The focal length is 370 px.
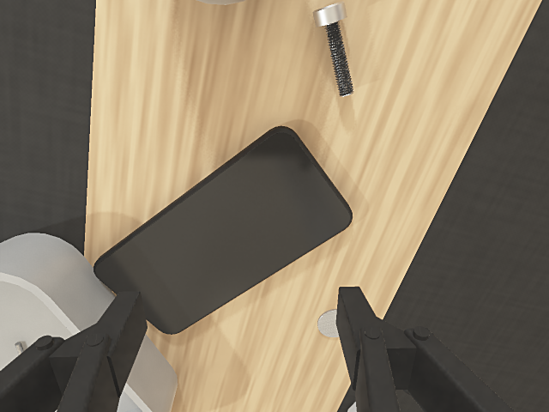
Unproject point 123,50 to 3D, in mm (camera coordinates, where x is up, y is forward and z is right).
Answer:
(79, 189, -76)

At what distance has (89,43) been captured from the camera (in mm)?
188

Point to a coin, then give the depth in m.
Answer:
(328, 324), 0.267 m

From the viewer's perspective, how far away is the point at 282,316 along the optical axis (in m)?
0.266

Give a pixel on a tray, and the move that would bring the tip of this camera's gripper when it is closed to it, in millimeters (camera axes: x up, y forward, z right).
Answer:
(75, 307), offset (-21, 77, -104)

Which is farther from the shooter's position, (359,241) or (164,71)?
(359,241)

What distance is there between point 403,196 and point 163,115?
0.483 ft

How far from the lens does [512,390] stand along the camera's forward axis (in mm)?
304

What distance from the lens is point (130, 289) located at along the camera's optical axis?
243mm

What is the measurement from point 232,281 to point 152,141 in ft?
0.330

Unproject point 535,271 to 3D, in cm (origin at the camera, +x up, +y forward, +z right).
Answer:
(-4.5, 25.3, 17.7)

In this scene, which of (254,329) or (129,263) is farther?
(254,329)

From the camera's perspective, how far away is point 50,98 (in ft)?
0.653

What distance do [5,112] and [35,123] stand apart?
0.051 feet

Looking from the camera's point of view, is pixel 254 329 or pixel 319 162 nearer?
pixel 319 162

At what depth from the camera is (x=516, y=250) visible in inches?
9.66

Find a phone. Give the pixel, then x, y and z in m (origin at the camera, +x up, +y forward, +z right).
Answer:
(227, 233), at (-0.016, 0.226, -0.028)

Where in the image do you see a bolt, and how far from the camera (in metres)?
(336, 44), 0.180 metres

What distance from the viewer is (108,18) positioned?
0.182 metres

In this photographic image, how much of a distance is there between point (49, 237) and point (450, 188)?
0.816 feet

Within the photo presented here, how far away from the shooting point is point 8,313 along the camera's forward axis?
257 millimetres
